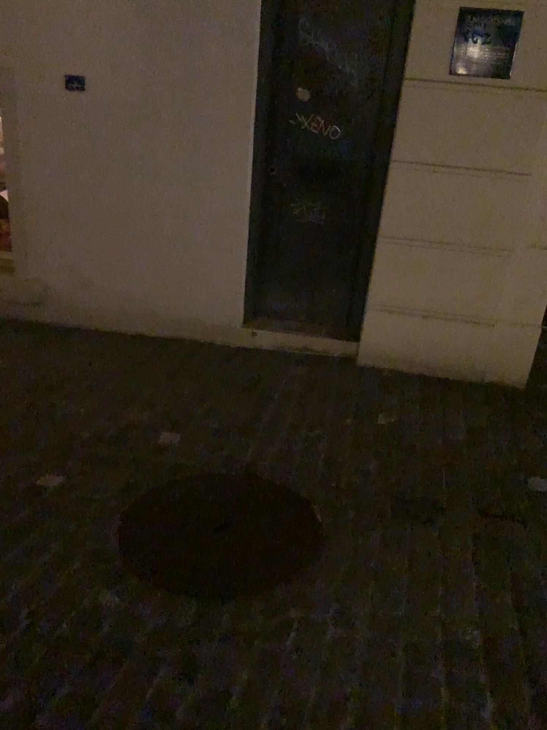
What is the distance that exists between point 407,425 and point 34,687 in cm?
192

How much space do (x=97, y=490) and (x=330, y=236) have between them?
202cm

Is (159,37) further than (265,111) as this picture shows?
No

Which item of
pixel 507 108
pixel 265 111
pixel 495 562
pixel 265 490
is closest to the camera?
pixel 495 562

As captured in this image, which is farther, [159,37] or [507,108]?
[159,37]

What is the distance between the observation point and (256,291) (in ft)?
12.1

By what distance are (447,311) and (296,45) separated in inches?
63.4

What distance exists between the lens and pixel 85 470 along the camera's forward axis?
240 cm

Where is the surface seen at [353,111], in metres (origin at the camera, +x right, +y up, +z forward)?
(0.43, 1.32, 3.26)

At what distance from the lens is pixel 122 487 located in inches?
91.2

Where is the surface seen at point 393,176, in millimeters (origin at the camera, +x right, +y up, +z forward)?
(611, 911, 3074)

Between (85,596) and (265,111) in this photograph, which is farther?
(265,111)

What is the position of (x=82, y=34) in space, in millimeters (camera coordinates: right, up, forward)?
(-983, 1671, 3148)

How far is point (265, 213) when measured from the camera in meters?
3.53

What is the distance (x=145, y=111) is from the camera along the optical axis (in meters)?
3.23

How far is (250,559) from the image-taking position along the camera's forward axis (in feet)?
6.49

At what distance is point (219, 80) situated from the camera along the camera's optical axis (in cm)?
310

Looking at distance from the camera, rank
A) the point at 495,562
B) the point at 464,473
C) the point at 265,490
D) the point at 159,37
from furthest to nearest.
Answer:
the point at 159,37 > the point at 464,473 > the point at 265,490 > the point at 495,562

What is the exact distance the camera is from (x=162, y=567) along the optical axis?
1.91m

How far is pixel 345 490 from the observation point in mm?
2391

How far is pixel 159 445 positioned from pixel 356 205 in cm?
176

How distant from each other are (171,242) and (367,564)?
2194 mm

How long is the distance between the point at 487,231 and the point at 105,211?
2100 mm
